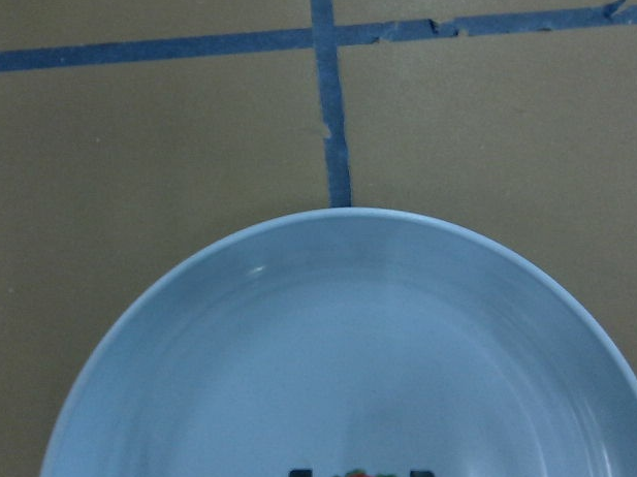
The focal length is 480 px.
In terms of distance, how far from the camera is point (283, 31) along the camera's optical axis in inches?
8.21

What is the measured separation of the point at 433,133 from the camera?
0.20 m

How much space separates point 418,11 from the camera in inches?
8.31

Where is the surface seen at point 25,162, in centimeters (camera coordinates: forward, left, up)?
(19.7, 12.1, 3.1)

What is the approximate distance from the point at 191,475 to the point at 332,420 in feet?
0.18

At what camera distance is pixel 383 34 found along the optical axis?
0.685ft

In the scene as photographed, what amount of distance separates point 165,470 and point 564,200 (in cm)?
18.9

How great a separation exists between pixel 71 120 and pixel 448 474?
0.21 m

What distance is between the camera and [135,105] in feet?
0.66

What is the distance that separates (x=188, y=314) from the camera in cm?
17.7

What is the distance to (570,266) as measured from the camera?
0.19 m

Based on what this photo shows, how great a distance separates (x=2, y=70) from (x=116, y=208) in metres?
0.08

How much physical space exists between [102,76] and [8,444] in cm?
15.0

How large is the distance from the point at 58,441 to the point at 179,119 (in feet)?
0.42

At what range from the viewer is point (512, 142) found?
0.20 meters

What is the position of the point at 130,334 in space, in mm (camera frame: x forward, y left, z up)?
(167, 65, -33)

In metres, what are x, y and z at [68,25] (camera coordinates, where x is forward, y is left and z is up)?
(0.208, 0.109, 0.093)

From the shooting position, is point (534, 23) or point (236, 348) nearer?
point (236, 348)

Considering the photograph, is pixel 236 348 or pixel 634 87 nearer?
pixel 236 348

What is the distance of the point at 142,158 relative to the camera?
0.20 m
